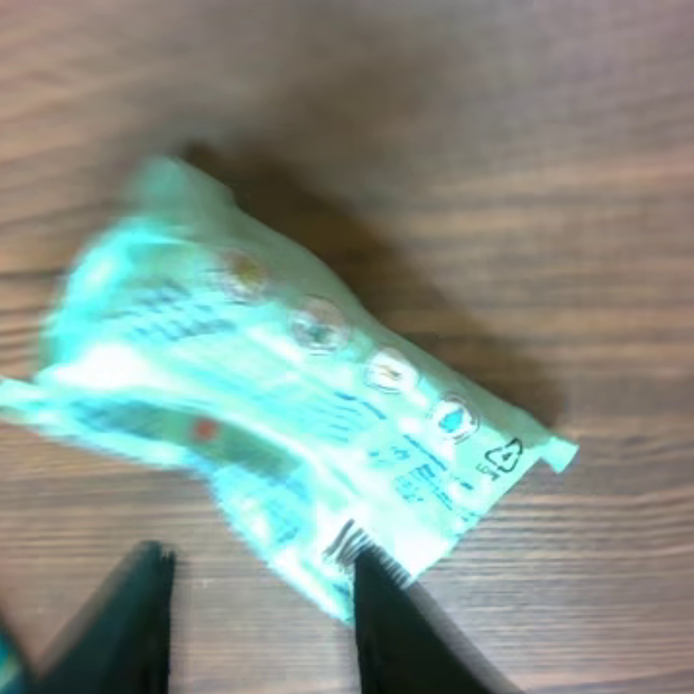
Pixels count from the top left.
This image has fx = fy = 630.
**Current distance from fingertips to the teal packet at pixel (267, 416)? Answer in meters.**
It measures 0.047 m.

